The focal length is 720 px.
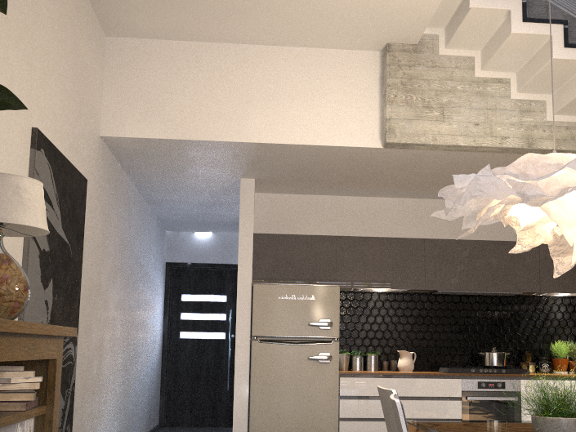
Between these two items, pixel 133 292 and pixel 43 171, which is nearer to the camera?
pixel 43 171

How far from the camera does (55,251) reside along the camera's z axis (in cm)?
442

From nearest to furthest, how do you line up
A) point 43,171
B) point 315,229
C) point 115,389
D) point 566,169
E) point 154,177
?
point 566,169, point 43,171, point 115,389, point 154,177, point 315,229

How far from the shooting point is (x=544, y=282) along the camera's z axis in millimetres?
7306

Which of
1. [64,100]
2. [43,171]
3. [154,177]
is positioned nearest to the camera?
[43,171]

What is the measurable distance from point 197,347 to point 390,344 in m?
3.64

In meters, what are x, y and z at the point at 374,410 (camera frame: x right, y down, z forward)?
(0.82, 1.84, 6.74)

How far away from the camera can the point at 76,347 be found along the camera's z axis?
499 cm

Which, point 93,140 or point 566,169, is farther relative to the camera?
point 93,140

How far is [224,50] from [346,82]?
40.2 inches

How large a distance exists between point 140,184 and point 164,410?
13.0 feet

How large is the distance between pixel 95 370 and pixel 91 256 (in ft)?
3.06

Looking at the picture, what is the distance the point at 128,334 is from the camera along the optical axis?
23.9ft

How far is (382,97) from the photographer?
19.5ft

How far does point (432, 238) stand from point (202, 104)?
112 inches

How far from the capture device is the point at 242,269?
22.6 feet

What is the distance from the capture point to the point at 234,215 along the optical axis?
8.98 metres

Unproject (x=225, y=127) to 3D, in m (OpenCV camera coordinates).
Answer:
(-0.49, -0.70, 5.84)

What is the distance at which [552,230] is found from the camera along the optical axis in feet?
11.3

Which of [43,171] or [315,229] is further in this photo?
[315,229]

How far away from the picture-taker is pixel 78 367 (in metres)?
5.21

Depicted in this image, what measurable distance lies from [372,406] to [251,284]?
1.63 m

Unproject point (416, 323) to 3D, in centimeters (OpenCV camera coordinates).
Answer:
(135, 113, 750)
